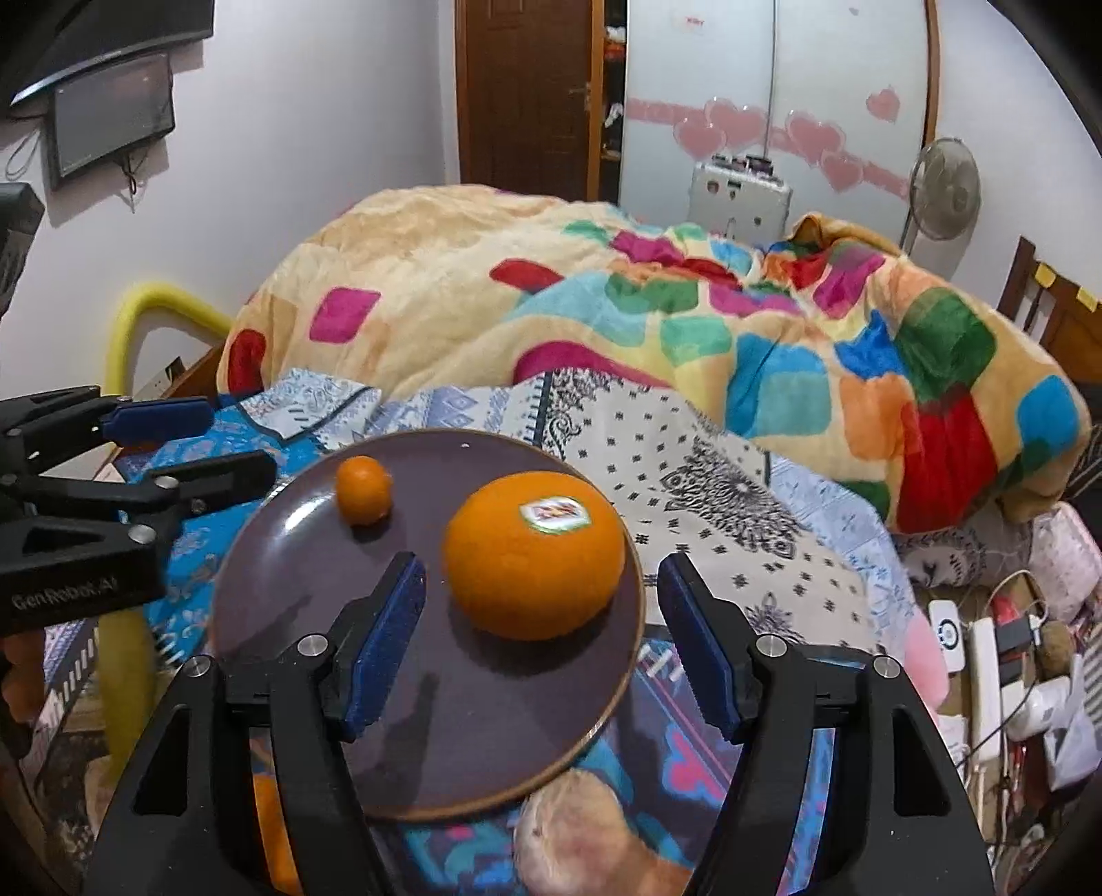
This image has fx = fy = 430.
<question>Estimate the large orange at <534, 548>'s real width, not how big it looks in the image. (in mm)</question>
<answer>62 mm</answer>
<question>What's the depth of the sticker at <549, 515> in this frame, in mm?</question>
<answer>135 mm</answer>
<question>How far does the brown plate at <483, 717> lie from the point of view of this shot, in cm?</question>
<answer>13.4 cm</answer>
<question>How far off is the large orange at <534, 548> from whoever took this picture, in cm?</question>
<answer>12.8 cm</answer>
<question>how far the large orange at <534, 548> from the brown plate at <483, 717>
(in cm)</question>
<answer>6.9 cm</answer>
